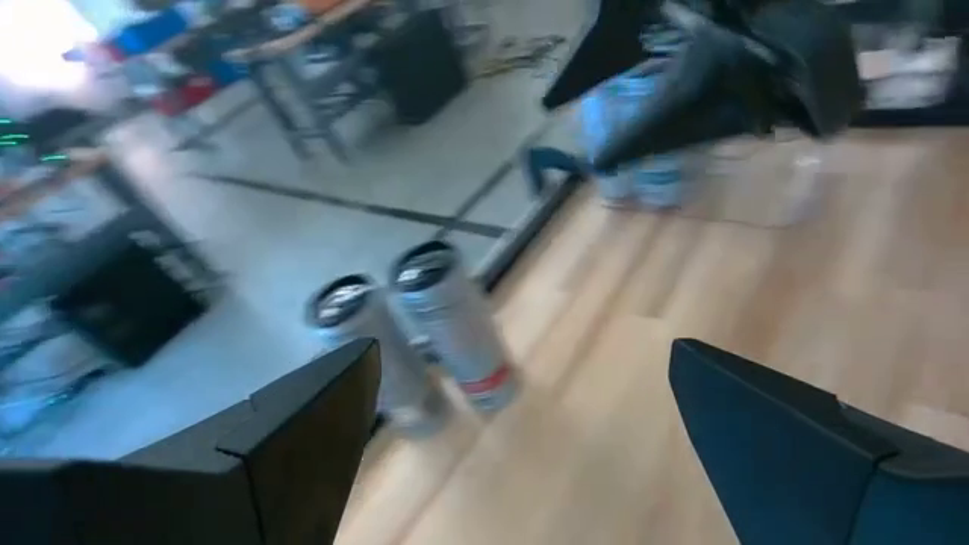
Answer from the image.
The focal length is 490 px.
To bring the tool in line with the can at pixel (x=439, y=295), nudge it left.
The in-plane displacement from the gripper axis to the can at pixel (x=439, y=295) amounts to 5 cm left and 8 cm down.
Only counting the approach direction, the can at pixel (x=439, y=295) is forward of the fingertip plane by 23 cm.
